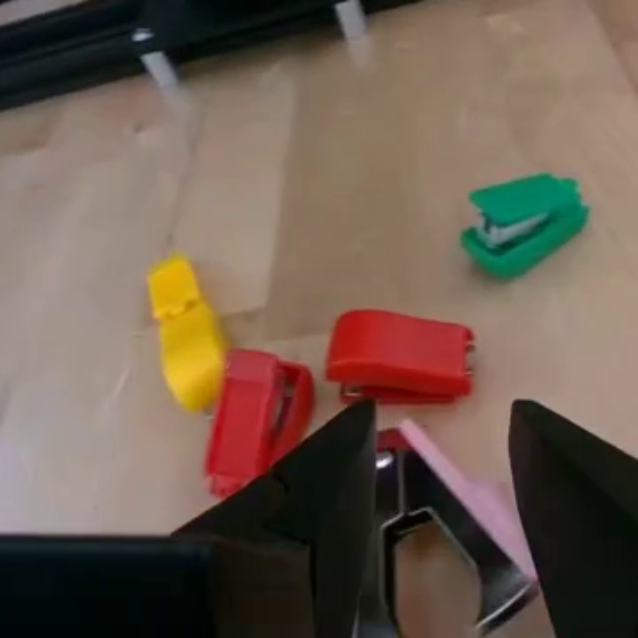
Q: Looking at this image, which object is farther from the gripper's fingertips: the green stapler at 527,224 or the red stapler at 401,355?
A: The green stapler.
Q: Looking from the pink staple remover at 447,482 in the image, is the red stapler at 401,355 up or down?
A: Up.
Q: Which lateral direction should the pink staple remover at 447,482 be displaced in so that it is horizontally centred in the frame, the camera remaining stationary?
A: Left.
